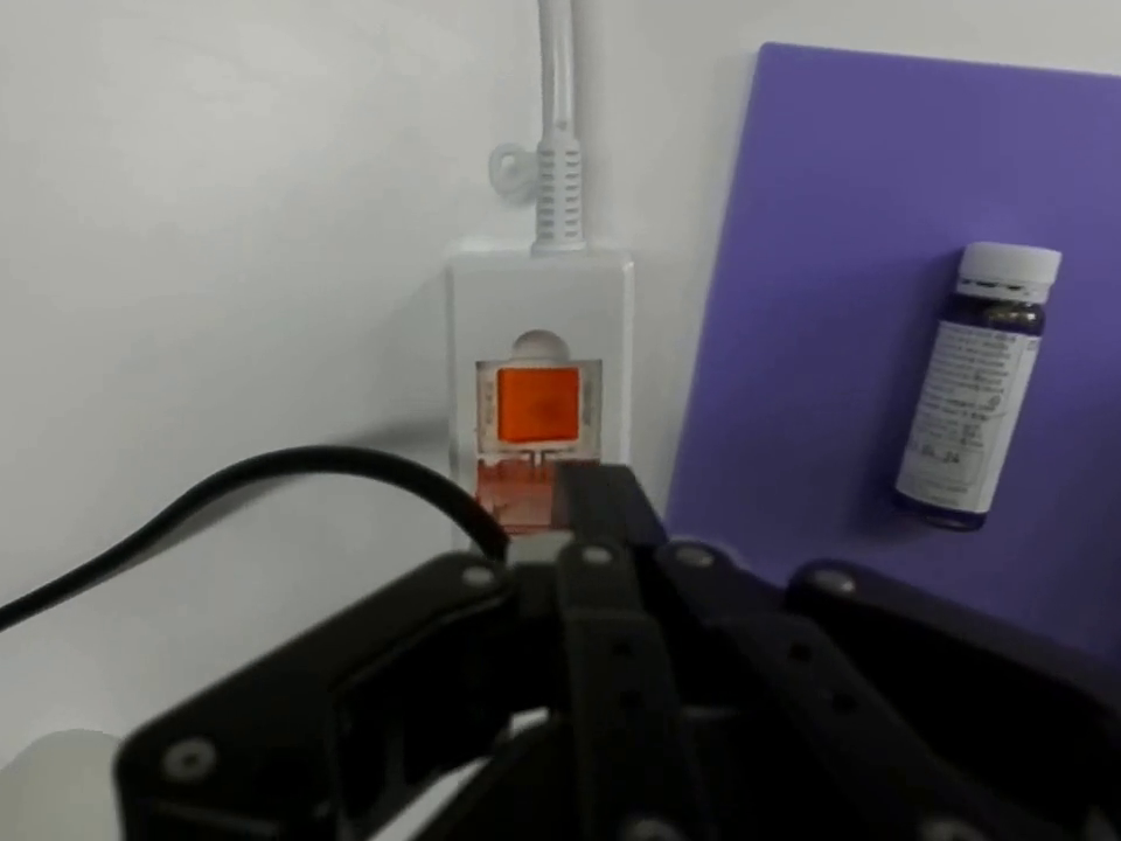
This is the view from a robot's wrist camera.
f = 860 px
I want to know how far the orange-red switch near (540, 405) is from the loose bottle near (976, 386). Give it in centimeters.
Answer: roughly 11.7 cm
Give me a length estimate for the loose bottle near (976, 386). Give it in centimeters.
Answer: roughly 7.4 cm
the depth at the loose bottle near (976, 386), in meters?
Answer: roughly 0.229 m
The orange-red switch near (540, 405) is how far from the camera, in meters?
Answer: roughly 0.228 m
